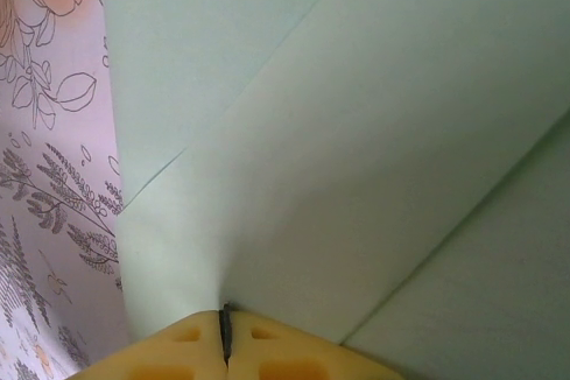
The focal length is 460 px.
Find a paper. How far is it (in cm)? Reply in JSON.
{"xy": [430, 67], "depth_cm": 5.0}
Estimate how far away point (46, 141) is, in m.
0.128
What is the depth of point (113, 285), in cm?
12.8
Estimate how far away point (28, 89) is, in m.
0.125
